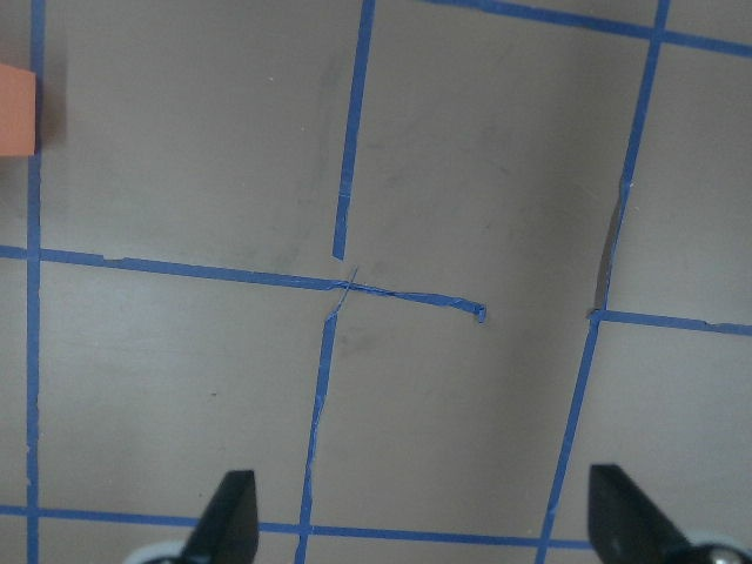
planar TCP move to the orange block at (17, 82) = left: 11 in, up: 7 in
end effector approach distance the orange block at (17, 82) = 10 in
